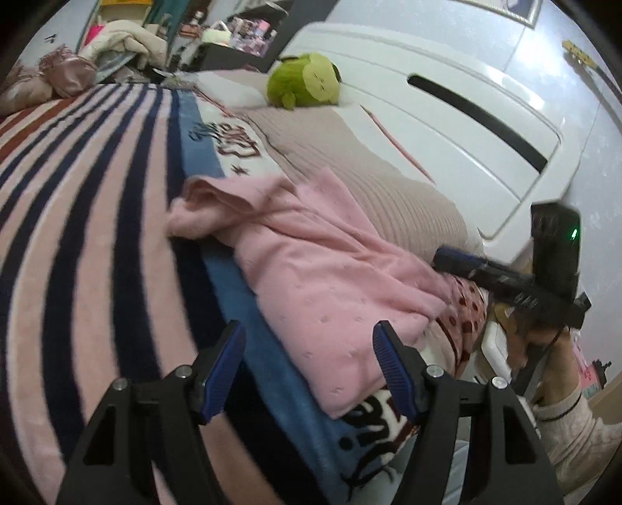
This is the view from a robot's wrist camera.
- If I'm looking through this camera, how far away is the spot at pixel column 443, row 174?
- about 59.4 cm
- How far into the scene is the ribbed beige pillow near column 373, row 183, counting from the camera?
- about 33.9 cm
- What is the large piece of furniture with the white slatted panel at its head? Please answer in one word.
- Bed
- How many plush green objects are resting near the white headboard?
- There is one plush green object near the headboard.
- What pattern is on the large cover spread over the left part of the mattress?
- Pink and dark blue stripes
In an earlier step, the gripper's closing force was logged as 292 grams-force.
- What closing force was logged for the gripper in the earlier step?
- The logged closing force was 292 grams-force.
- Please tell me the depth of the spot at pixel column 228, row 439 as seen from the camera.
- about 11.2 cm
